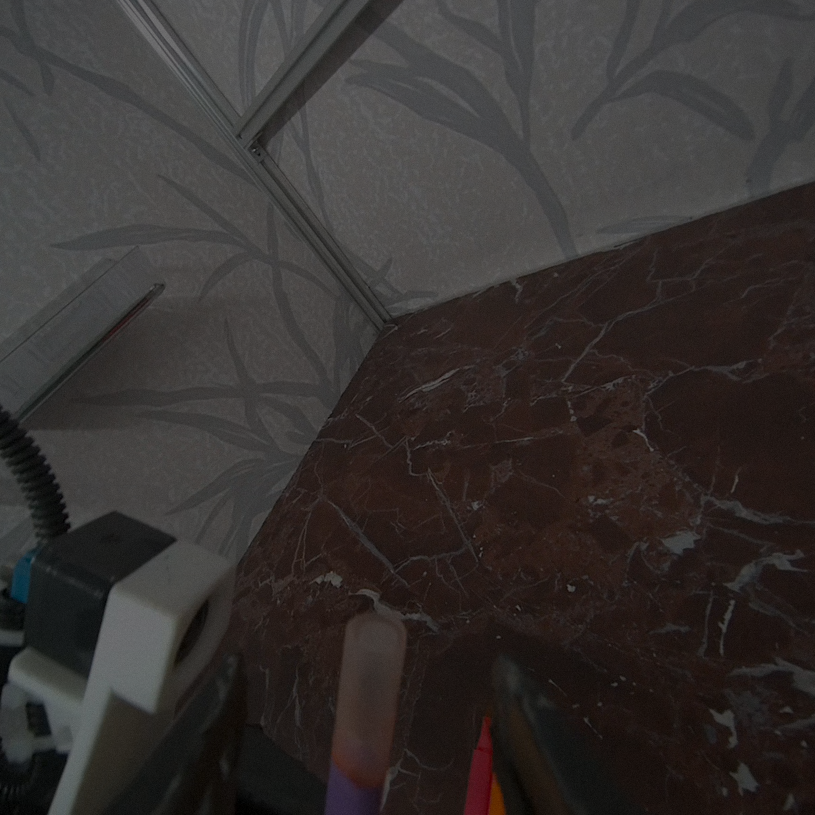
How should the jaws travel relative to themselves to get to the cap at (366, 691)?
0.1 inches to the right / 0.7 inches down / 0.3 inches forward

